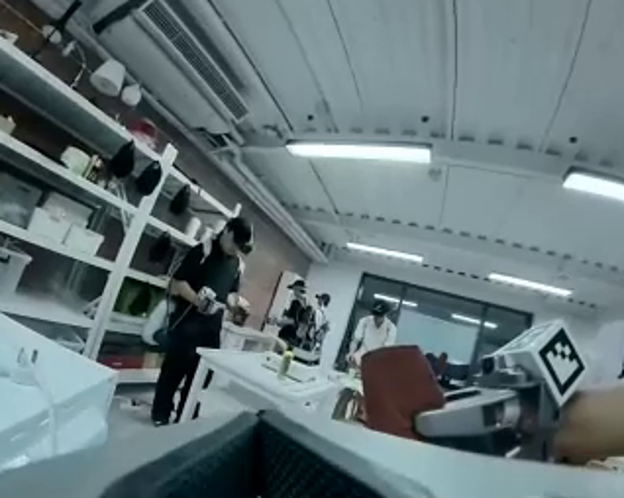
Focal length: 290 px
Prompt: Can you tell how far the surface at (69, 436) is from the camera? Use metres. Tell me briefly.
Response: 0.23 meters.

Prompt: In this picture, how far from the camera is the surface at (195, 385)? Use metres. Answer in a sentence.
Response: The camera is 1.31 meters from the surface at (195, 385).

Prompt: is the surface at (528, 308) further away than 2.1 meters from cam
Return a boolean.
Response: true

